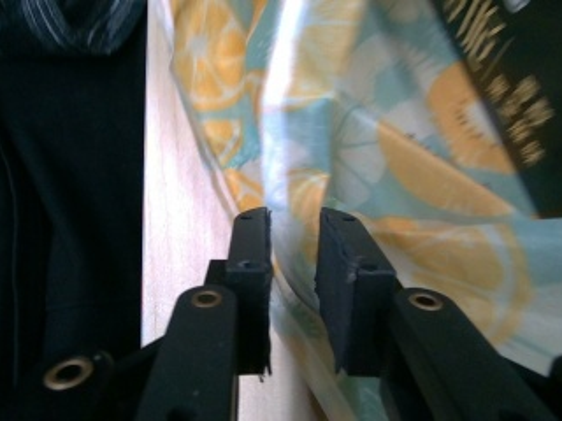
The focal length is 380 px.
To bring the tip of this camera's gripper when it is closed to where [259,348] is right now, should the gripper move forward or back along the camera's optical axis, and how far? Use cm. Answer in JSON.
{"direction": "back", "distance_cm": 3.6}

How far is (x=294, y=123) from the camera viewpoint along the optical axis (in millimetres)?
122

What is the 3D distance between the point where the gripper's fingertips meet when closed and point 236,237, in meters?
0.03

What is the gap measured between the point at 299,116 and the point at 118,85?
0.14 metres

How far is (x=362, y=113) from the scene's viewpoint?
131mm

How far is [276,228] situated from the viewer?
11.3 centimetres

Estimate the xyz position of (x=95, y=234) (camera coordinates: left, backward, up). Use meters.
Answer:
(0.097, -0.194, -0.012)

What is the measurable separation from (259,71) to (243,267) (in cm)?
8.5

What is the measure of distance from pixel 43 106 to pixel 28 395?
0.20 m

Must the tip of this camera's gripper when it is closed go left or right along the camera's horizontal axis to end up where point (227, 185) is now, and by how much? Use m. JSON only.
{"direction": "left", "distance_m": 0.021}

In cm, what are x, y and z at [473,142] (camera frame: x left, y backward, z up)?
(-6.0, -12.3, 2.1)

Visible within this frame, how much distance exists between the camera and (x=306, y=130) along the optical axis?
0.399ft

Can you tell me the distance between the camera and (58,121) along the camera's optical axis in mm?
204

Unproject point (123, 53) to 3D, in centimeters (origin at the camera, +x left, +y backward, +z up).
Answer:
(9.1, -21.4, 9.1)

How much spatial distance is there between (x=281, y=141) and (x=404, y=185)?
1.57 inches

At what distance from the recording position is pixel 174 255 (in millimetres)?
135

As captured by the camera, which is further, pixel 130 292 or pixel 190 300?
pixel 130 292

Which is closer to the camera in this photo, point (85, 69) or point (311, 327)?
point (311, 327)

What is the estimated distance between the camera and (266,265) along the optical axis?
0.248 feet

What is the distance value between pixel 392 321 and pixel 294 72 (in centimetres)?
9.1

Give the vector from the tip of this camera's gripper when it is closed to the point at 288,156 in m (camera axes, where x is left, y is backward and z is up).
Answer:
(-0.001, -0.007, 0.025)

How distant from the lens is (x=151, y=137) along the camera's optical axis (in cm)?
14.8

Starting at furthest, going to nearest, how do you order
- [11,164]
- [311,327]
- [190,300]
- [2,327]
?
[11,164]
[2,327]
[311,327]
[190,300]

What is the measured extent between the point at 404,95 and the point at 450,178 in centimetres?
3.5

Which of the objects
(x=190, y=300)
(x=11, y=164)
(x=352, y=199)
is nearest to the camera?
(x=190, y=300)

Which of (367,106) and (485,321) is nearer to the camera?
(485,321)

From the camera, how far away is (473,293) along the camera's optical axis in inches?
4.12
